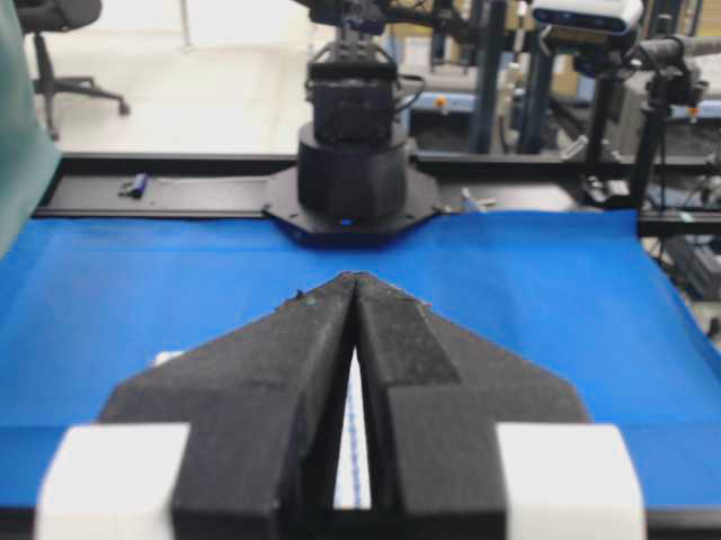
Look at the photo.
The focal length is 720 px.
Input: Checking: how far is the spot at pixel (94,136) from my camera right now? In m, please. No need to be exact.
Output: 3.3 m
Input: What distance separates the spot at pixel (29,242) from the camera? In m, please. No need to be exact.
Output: 0.8 m
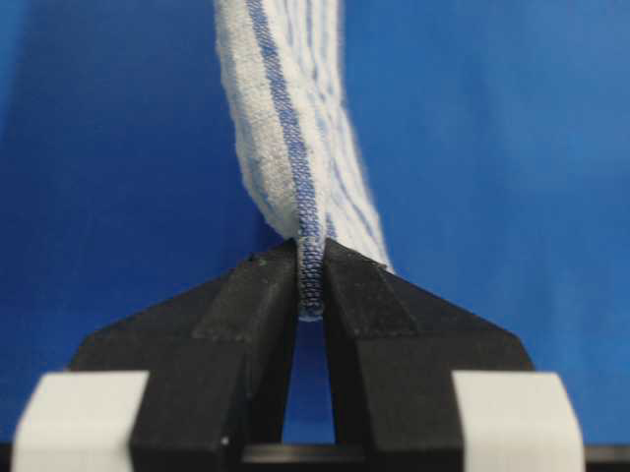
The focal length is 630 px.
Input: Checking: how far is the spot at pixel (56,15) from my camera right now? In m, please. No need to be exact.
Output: 0.3 m
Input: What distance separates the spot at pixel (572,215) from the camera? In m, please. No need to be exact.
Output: 0.3 m
